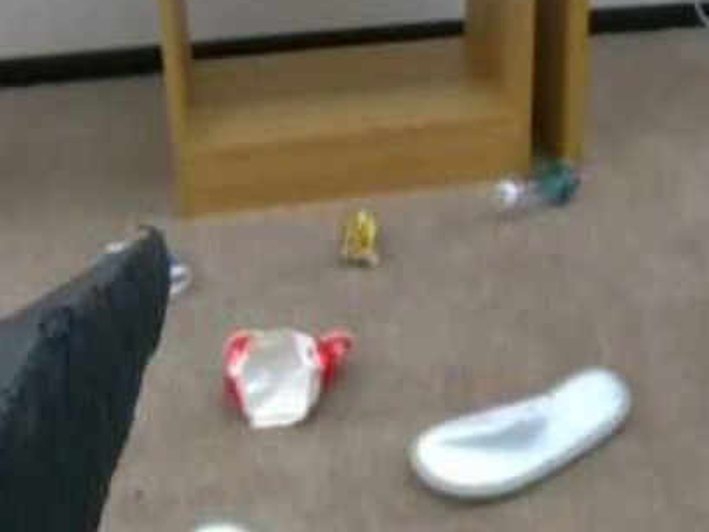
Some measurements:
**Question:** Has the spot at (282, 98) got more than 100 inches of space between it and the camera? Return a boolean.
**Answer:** false

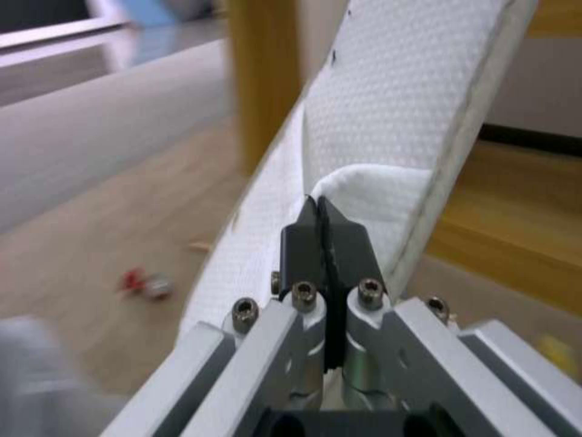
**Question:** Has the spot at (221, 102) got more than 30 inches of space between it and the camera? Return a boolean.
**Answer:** true

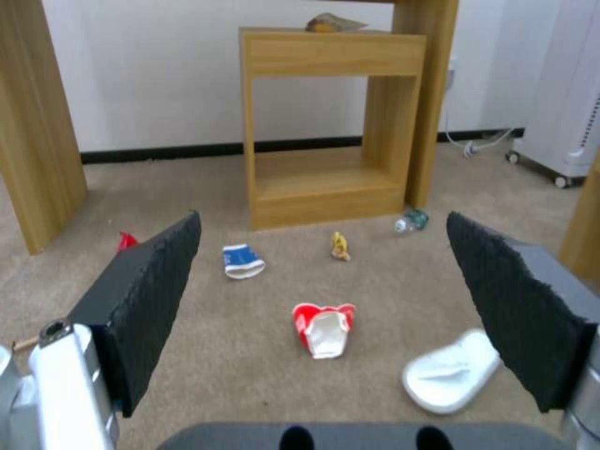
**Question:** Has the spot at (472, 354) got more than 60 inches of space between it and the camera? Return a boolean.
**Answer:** false

